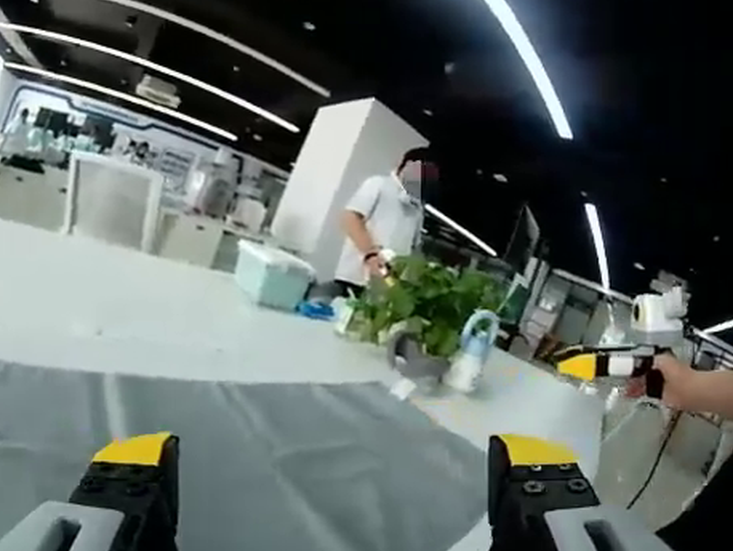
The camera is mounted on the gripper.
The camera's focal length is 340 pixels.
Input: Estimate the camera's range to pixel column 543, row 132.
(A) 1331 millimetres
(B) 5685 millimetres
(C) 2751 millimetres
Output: C
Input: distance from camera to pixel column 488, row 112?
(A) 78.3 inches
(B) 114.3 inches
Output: B
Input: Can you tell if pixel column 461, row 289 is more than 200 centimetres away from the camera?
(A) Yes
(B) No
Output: B
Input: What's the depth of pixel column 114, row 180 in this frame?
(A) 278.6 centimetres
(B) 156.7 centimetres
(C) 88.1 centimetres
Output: C
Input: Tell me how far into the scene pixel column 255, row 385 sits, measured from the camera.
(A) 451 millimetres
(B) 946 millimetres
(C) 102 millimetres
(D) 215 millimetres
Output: A
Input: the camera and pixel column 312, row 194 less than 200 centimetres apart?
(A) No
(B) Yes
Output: A
